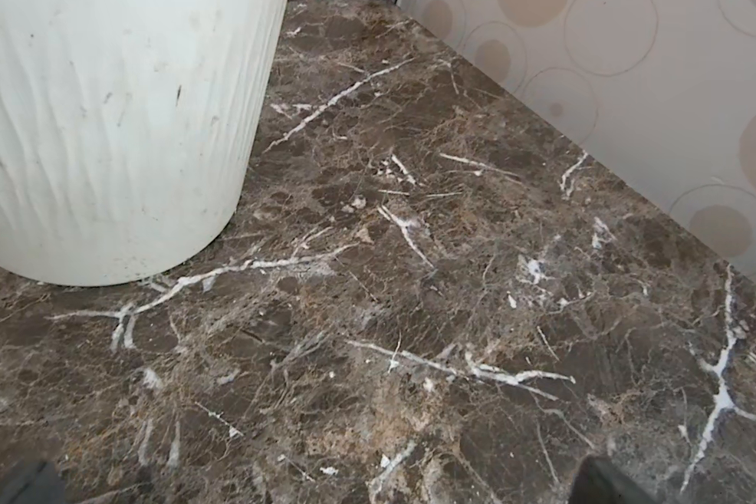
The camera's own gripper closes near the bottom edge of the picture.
How far up or down in the gripper frame must the TCP shift to be aligned with the bin at (74, 57) (centimeters)?

up by 3.9 cm

do i go right to grab the bin at (74, 57)? True or false?

false

After a 20 cm push forward along its pointing axis, is the end effector still shy of the bin at (74, 57)? True or false?

false

